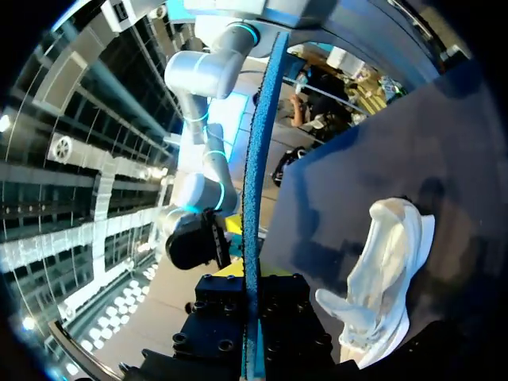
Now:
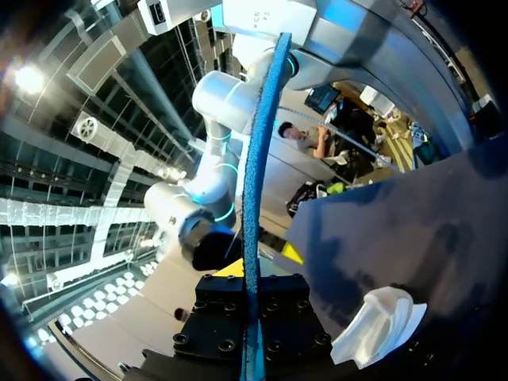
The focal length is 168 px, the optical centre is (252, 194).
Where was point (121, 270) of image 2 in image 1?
[125, 280]
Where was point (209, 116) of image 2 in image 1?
[183, 90]
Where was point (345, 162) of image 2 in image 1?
[322, 125]
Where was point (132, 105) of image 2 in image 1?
[102, 115]
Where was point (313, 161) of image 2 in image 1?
[291, 130]
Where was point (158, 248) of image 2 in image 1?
[155, 250]
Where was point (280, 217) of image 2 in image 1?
[268, 189]
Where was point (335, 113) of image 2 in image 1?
[304, 82]
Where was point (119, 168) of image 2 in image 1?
[101, 180]
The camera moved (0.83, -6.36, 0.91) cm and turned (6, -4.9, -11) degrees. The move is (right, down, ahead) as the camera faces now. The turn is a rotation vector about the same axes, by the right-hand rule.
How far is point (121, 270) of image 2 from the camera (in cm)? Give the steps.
Match in image 1: (125, 280)
Lens distortion: too large to triangulate
Depth ≈ 458.0 cm
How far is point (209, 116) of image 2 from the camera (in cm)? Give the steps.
Match in image 1: (183, 90)
Lens distortion: too large to triangulate
Depth ≈ 36.9 cm
